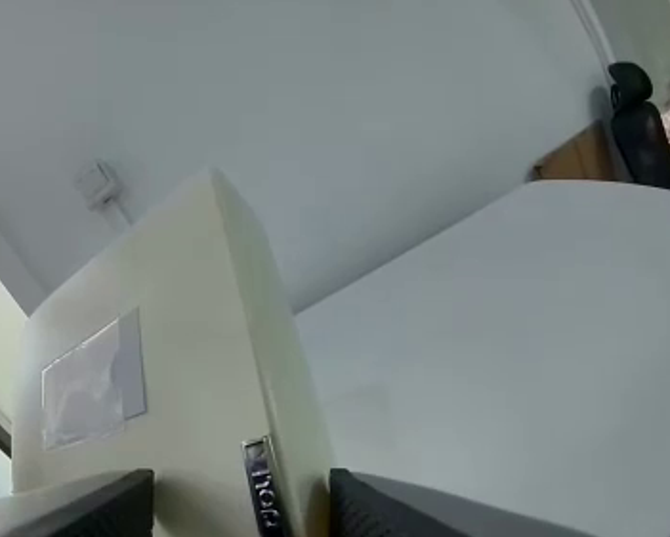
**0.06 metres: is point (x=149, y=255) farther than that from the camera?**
Yes.

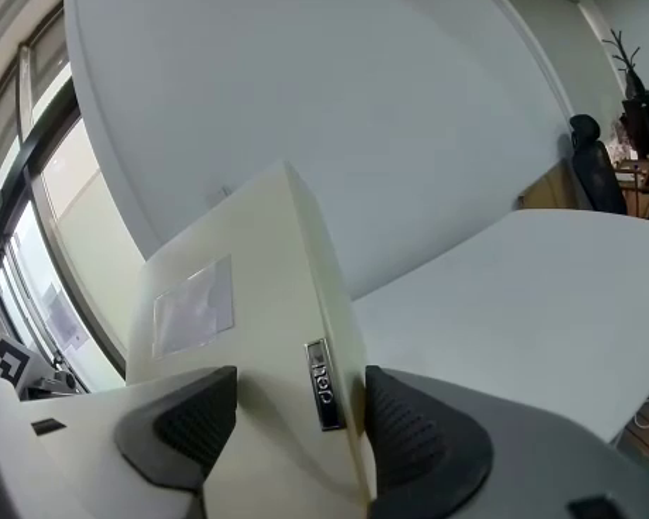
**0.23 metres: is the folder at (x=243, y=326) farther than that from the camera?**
No.

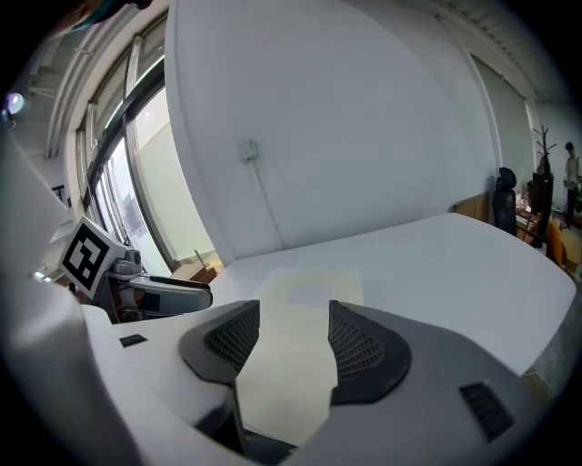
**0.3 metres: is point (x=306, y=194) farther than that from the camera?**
Yes.

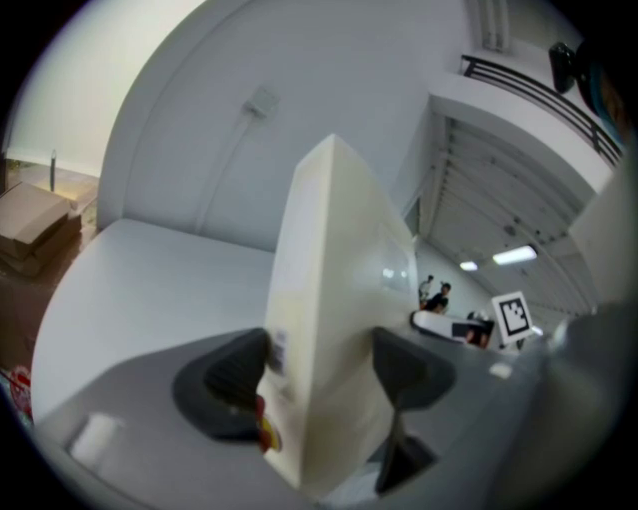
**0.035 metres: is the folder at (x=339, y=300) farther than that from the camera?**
Yes.

